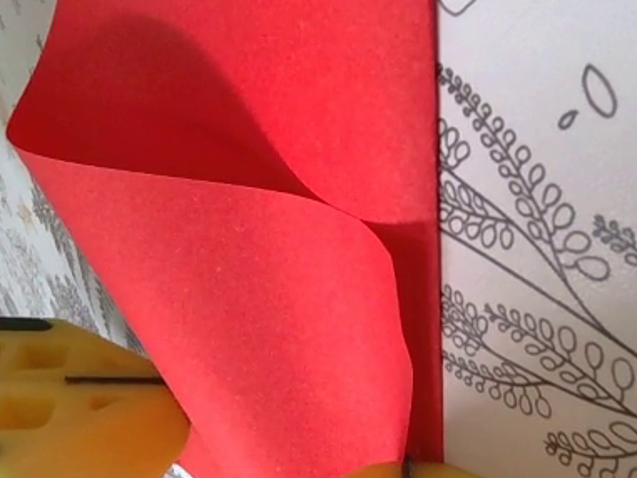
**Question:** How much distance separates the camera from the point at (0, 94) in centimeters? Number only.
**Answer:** 23.4

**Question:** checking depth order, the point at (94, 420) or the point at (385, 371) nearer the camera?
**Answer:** point at (385, 371)

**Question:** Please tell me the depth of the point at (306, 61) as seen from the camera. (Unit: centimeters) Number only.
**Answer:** 7.9

